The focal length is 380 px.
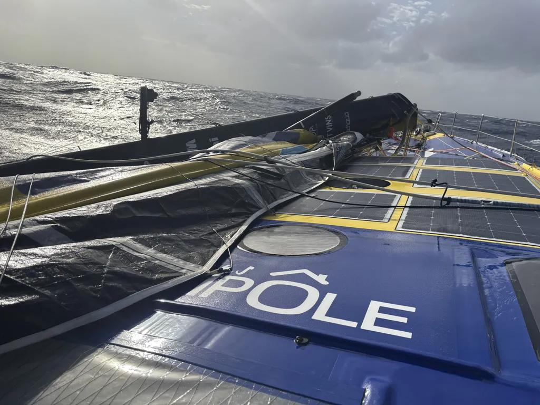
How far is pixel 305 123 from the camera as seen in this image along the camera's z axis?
767 centimetres

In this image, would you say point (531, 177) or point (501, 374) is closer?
point (501, 374)

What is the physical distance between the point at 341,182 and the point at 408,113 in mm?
4345

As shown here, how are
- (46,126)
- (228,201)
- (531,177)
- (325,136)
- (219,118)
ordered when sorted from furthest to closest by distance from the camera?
(219,118)
(46,126)
(325,136)
(531,177)
(228,201)

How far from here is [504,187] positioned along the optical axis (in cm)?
479

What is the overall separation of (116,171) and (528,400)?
3.53 metres

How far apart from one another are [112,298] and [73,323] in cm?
23

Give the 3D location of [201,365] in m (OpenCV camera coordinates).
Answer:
(-0.30, 0.70, 1.64)

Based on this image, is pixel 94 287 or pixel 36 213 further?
pixel 36 213

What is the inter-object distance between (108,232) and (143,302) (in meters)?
0.70

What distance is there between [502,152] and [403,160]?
2911mm

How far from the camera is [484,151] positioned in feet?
29.2

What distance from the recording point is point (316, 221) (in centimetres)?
372

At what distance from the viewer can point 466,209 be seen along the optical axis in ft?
12.5

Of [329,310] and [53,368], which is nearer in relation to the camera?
[53,368]

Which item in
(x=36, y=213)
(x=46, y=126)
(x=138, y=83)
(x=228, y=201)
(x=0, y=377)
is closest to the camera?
(x=0, y=377)

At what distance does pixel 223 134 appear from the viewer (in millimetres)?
7051

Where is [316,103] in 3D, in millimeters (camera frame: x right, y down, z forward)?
(3885, -8325, 31969)

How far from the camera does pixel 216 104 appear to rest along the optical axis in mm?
20781

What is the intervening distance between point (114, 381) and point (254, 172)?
3012 mm

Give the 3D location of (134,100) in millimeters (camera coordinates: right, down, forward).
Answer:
(-6986, -5270, 19609)

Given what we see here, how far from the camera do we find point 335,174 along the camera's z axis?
4125mm

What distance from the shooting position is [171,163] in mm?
3938
